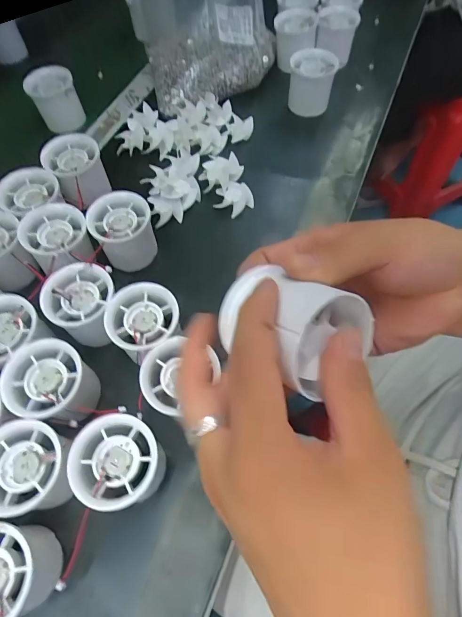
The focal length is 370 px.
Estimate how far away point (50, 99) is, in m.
0.430
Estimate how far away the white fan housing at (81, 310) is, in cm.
31.1
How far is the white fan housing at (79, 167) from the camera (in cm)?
38.8
